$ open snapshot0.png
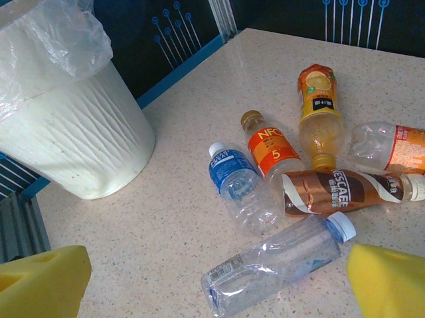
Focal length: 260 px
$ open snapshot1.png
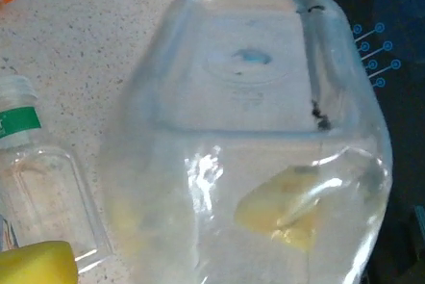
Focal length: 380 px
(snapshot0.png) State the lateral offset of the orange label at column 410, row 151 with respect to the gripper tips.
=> Right: 9.0 inches.
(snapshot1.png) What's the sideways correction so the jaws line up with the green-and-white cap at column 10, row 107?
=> Left: 7.4 inches.
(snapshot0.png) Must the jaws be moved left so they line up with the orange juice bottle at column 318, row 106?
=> Nope.
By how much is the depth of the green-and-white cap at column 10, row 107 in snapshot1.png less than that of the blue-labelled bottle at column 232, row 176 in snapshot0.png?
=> 2.8 inches.
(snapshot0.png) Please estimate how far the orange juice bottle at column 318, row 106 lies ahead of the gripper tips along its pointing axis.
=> Roughly 12.1 inches.
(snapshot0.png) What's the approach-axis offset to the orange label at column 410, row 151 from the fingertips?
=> Roughly 8.2 inches.
